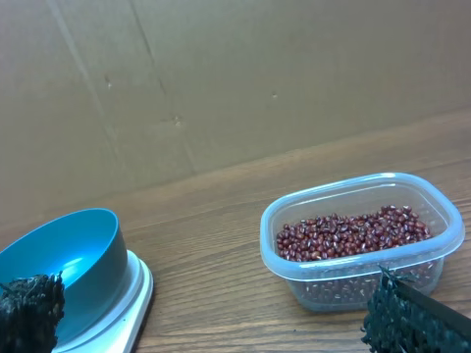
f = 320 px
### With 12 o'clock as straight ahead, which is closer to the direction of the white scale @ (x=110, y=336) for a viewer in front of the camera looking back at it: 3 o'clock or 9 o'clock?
3 o'clock

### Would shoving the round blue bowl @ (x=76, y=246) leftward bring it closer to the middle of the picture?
no

